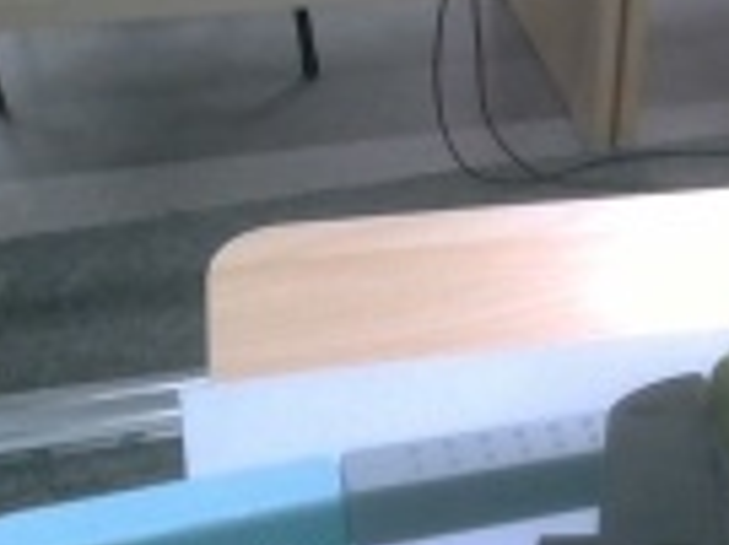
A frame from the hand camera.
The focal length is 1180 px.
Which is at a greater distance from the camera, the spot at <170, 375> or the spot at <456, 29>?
The more distant is the spot at <456, 29>.
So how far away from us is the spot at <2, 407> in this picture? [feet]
Somewhere near 4.1 feet.
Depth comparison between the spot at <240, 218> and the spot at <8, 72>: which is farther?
The spot at <8, 72> is farther.
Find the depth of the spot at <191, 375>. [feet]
About 4.3 feet.
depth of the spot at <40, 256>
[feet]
Approximately 4.8 feet.
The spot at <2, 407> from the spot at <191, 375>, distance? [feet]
Best guess: 0.6 feet.
